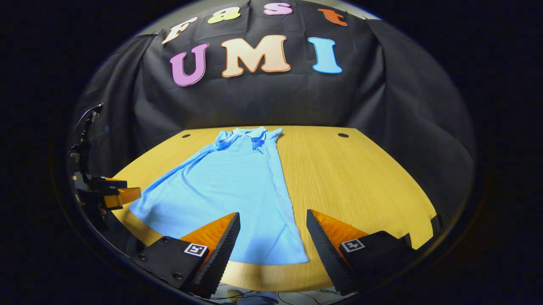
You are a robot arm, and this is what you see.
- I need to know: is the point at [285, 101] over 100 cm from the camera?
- no
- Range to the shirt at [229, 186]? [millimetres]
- 304 mm
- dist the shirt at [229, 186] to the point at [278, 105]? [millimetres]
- 543 mm
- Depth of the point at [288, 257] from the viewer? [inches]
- 6 in
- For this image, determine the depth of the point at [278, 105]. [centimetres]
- 67 cm
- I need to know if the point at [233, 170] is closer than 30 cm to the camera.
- no
